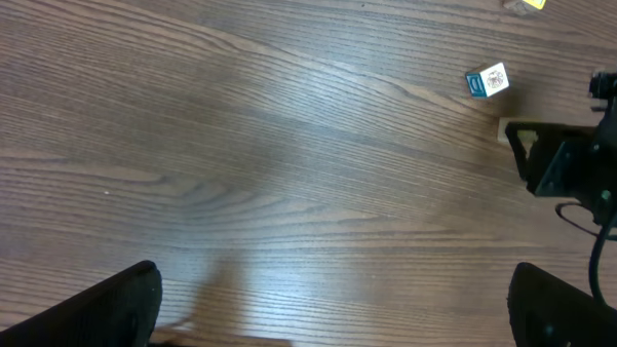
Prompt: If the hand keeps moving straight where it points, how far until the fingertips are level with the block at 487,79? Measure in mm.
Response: 308 mm

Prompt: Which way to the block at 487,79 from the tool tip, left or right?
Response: right

